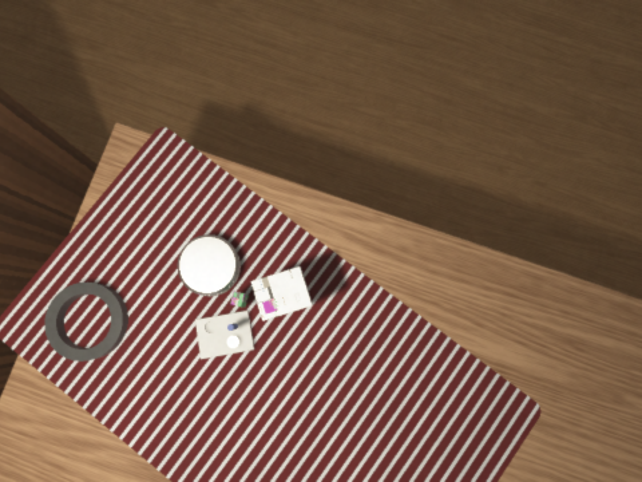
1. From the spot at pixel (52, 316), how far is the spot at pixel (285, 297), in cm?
34 centimeters
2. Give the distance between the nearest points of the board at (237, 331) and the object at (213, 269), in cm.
3 centimeters
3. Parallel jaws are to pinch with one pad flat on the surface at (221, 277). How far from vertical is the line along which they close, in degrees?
1 degree
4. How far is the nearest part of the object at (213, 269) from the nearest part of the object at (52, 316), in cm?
9 centimeters
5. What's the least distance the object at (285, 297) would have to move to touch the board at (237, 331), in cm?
2 centimeters
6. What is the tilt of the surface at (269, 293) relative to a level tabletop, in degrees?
0 degrees
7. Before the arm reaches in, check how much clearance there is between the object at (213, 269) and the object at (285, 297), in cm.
3 centimeters
